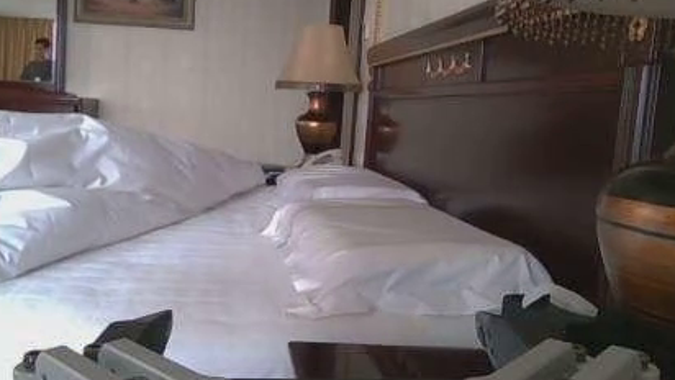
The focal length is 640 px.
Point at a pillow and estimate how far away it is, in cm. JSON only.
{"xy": [389, 254], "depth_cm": 107.1}
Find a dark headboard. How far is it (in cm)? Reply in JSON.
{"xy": [505, 126], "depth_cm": 145.5}
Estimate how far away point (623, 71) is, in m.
1.019
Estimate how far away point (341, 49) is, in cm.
315.8
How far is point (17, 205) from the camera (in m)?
1.216
